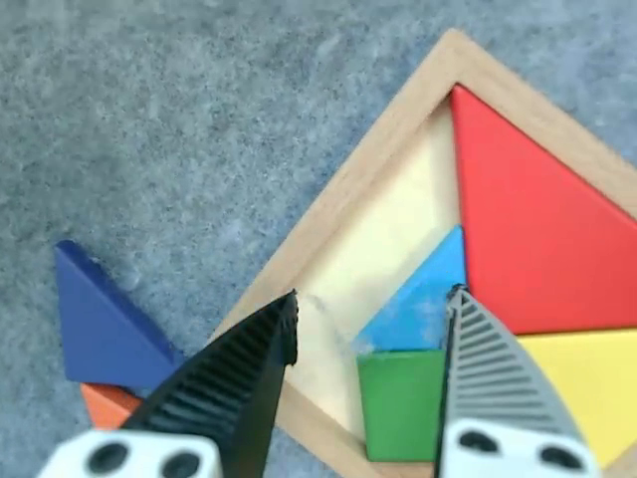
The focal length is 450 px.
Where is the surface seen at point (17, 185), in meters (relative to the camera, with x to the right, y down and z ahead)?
(-0.100, -0.018, 0.151)

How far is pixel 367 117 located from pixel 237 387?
8.1cm

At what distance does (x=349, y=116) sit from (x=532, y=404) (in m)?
0.086

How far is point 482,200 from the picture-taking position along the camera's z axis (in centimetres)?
11.8

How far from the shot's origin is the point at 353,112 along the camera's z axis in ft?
0.422

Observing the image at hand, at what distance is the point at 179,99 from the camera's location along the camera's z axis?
0.446 ft

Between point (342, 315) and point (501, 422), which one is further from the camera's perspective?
point (342, 315)

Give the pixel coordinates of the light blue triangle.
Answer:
(424,310)

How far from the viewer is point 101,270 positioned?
14.9cm

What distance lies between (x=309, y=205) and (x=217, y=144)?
33 millimetres

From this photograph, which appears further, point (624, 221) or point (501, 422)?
point (624, 221)

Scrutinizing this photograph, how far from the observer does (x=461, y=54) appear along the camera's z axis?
113 mm

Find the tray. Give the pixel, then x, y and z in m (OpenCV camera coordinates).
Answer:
(354,172), at (0.010, -0.019, 0.123)

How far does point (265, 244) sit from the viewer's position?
0.461ft

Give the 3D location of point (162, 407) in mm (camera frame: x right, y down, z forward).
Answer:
(-29, 32, 85)

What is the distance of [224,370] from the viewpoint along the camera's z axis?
96 millimetres

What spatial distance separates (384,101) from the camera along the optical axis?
127 millimetres

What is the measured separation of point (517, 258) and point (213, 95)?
98mm

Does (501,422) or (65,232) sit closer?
(501,422)
